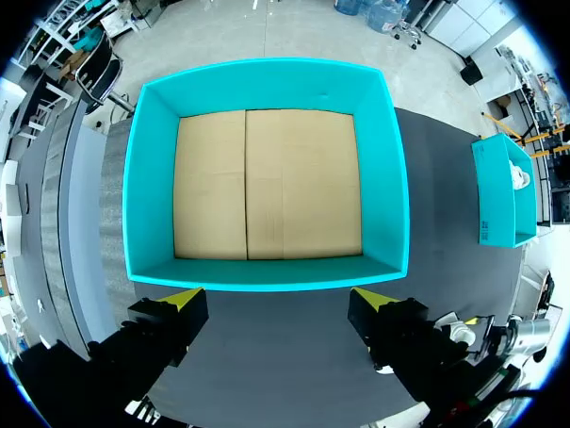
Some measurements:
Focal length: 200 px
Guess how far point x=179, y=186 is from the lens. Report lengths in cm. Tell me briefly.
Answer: Around 33.7 centimeters.
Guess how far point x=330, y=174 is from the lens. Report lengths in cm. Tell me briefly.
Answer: Around 35.0 centimeters.
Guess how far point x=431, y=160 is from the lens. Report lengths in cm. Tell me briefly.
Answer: Around 36.3 centimeters.
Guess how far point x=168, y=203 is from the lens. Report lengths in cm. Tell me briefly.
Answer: Around 31.8 centimeters.
